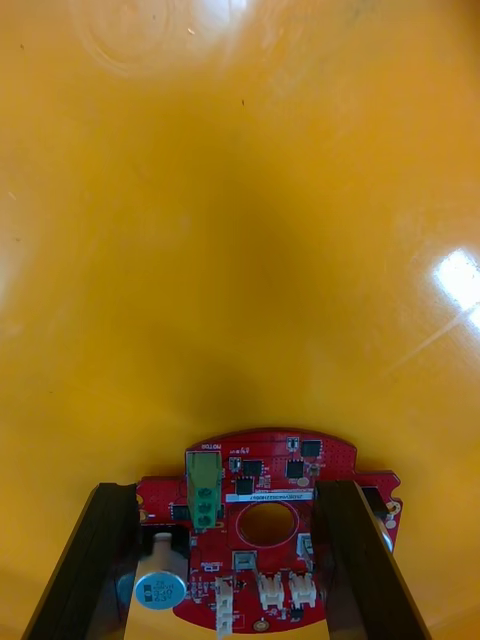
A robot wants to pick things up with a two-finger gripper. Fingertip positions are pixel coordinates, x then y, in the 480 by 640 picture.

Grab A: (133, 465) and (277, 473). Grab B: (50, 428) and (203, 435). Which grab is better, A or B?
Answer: A

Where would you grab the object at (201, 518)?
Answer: [[156, 487], [252, 478]]

